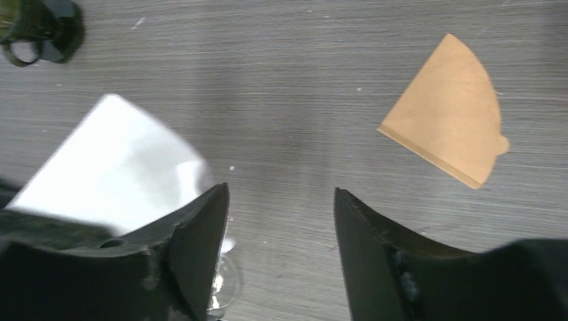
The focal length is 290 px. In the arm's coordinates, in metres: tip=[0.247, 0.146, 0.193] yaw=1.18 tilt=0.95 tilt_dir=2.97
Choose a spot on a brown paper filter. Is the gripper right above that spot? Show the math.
Brown paper filter: pixel (443, 120)
Spot straight below the gripper: (330, 182)
Error right in the image ≈ 0.115 m
Error up in the image ≈ 0.065 m
Image right, in the arm's axes = (cos(yaw), sin(yaw)) = (cos(1.18), sin(1.18)) = (0.381, 0.925)
Image up, in the arm's axes = (-sin(yaw), cos(yaw)) = (-0.925, 0.381)
Move = error right × image right + error up × image up = 0.115 × (0.381, 0.925) + 0.065 × (-0.925, 0.381) = (-0.016, 0.131) m
Target = tip + move = (0.247, 0.146) + (-0.016, 0.131) = (0.231, 0.277) m
Distance to move = √((-0.016)² + 0.131²) = 0.132 m
Lined up (within 0.02 m)? 0.132 ≥ 0.02, so no
